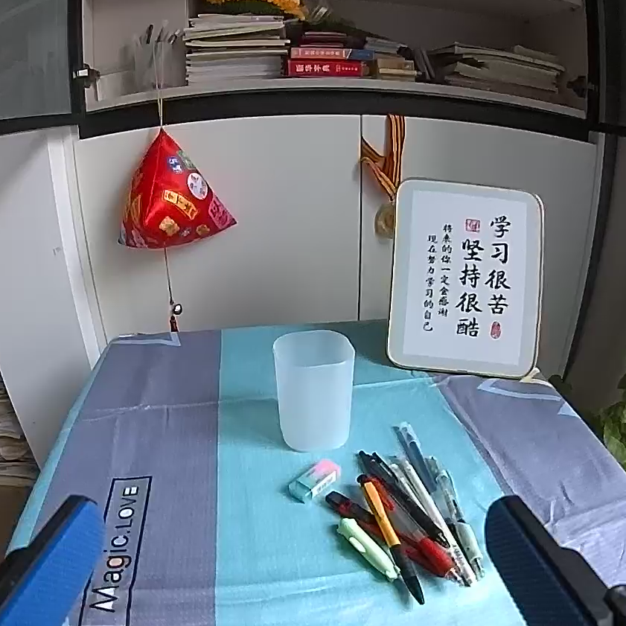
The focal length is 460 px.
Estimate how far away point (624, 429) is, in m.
0.558
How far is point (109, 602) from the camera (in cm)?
27.7
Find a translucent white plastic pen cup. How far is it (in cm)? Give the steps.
Position in the image: (324, 382)
Edge pixels: (277, 394), (352, 388)
Span in the image = √((352 − 277)² + (394 − 388)²) = 75 px
Physical span ≈ 6.7 cm
Distance = focal length × physical span / span in the image = 460 × 6.7 / 75 = 41.1 cm
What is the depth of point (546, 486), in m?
0.368
